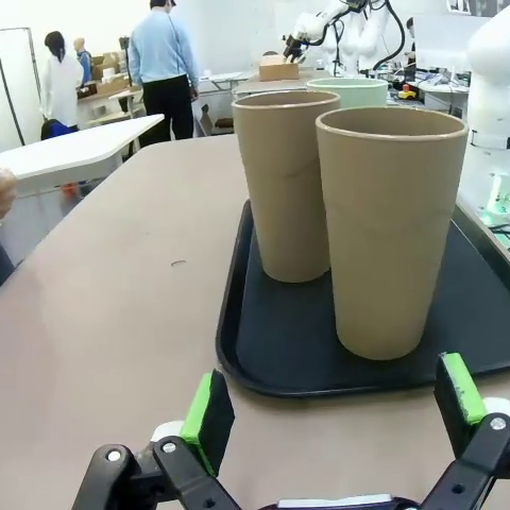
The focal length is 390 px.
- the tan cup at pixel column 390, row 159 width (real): 7.0 centimeters
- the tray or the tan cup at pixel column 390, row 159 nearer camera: the tan cup
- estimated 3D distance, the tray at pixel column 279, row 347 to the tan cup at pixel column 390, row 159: 16.4 centimeters
